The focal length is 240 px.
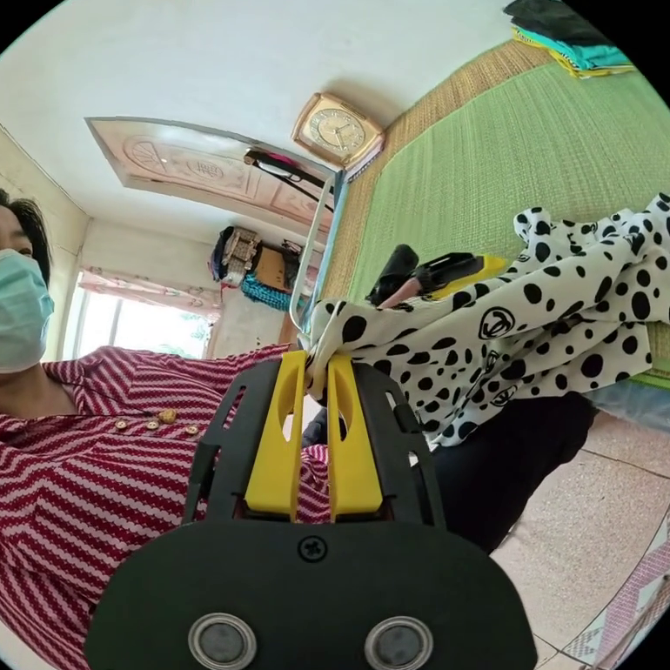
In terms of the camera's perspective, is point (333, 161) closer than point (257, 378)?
No

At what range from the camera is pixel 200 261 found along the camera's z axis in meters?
2.41

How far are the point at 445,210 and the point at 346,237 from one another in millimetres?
494

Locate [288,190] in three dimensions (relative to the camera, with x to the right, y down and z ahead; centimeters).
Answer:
(-29.2, -97.5, 148.4)

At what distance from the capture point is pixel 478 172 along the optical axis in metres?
0.40

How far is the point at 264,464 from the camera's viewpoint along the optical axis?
63 mm

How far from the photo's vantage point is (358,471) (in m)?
0.07

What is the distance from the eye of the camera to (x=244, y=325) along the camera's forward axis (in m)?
2.63

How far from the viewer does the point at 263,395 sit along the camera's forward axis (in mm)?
86

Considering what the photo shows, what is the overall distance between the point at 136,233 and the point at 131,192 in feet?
2.66

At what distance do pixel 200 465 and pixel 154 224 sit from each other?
3000 millimetres

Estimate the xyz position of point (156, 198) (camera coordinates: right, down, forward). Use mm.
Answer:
(-1468, -1209, 1557)

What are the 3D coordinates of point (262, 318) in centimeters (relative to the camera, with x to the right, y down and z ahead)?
(-82.8, -19.2, 272.2)

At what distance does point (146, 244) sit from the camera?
6.972 feet

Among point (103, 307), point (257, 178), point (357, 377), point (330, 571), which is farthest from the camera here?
point (103, 307)

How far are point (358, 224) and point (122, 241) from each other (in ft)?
9.06

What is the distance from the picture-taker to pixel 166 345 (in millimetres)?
2482

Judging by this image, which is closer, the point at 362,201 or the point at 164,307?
the point at 362,201

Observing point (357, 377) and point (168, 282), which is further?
point (168, 282)

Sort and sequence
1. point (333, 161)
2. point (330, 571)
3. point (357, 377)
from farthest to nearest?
point (333, 161) > point (357, 377) > point (330, 571)

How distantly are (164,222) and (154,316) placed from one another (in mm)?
1096

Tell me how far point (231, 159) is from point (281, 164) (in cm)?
36.9

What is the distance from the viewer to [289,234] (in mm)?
1998
